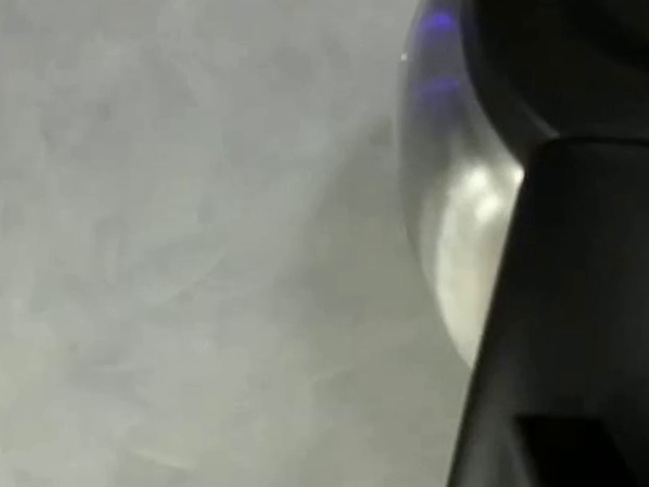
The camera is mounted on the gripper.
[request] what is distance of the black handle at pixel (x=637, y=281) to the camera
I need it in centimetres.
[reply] 17.4 cm
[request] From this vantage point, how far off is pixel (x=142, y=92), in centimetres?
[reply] 46.7 cm
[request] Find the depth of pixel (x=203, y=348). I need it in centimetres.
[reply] 43.9 cm
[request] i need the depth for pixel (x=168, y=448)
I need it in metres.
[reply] 0.436 m
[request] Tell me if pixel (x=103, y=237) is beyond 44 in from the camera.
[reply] no
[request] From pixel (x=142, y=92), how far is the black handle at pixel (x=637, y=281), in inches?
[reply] 12.7 in
